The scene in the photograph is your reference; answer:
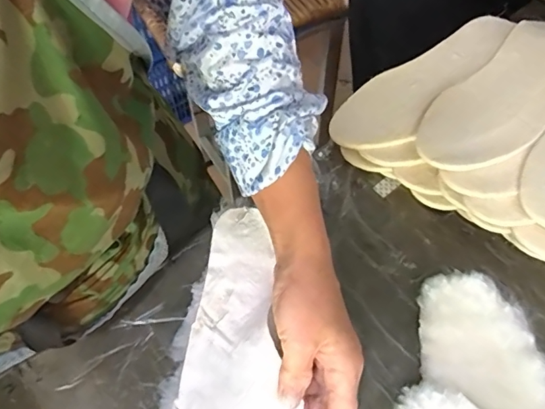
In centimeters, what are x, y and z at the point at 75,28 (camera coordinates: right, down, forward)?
(-8.5, -7.6, 19.0)

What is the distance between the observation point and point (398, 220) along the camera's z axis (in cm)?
43.8

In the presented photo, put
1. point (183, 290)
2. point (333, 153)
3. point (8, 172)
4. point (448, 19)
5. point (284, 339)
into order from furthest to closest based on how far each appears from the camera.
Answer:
point (448, 19), point (333, 153), point (183, 290), point (284, 339), point (8, 172)

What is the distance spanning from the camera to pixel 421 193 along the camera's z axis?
1.436 feet

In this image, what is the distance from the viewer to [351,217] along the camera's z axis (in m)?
0.437

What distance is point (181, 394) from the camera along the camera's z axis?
1.121ft

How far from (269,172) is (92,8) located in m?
0.154

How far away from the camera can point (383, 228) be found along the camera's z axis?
0.433m

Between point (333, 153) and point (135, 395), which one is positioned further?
point (333, 153)

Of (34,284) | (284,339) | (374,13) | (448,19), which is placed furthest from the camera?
(374,13)

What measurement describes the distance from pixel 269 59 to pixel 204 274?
0.610 ft

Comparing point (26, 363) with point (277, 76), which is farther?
point (26, 363)

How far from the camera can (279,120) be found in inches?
11.80

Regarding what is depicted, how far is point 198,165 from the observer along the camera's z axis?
455 millimetres

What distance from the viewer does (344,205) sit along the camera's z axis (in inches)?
17.43

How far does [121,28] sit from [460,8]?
0.600 meters

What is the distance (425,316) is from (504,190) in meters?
0.124

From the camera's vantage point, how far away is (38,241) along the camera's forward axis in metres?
0.218

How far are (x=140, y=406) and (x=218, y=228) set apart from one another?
0.157m

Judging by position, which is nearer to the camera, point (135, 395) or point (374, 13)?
point (135, 395)

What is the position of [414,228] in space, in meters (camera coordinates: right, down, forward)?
(0.129, 0.022, 0.433)

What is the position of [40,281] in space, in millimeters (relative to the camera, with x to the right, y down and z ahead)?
(-123, 41, 231)
